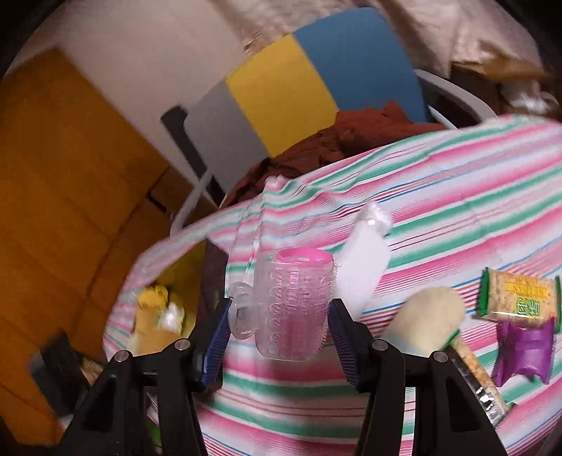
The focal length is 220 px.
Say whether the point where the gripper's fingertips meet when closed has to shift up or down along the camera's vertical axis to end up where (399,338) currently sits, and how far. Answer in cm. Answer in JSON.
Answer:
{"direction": "down", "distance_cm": 3.6}

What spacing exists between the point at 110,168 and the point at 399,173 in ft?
4.93

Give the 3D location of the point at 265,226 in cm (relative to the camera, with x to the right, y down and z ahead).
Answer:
(-2.6, -3.2, 37.2)

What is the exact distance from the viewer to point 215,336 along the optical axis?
0.08m

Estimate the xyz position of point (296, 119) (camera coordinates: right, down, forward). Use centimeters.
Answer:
(6.8, -52.0, 78.5)

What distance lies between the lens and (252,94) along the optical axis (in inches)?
30.01

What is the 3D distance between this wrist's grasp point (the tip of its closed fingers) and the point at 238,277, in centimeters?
23.1

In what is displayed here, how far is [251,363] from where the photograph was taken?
23.5 cm

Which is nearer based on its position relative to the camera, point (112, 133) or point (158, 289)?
point (158, 289)

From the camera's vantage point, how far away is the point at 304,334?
0.358 ft

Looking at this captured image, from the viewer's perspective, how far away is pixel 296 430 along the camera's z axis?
15.6 cm

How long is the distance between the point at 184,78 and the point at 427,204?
4.495 feet

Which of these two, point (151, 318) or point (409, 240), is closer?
point (409, 240)

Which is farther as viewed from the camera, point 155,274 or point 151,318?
point 155,274

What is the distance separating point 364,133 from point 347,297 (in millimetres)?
338

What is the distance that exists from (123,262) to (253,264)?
1085mm

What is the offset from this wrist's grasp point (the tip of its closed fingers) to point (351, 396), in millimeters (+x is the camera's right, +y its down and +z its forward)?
(65, 105, 28)

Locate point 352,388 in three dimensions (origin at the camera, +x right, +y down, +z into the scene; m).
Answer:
(0.068, 0.135, 0.162)

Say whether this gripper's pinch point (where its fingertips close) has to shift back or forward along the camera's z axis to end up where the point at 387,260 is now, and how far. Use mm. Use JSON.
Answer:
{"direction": "forward", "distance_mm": 91}

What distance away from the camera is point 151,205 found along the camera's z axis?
1.25 metres

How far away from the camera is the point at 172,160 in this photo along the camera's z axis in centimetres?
142.6

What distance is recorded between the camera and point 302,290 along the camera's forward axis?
10.3 centimetres

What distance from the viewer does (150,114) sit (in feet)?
3.60

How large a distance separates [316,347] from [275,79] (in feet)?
3.06

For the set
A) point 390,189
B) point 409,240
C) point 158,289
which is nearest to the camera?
point 409,240

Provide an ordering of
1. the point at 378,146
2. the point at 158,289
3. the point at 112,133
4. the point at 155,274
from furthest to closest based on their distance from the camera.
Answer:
the point at 112,133 → the point at 155,274 → the point at 158,289 → the point at 378,146

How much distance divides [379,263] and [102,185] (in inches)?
56.94
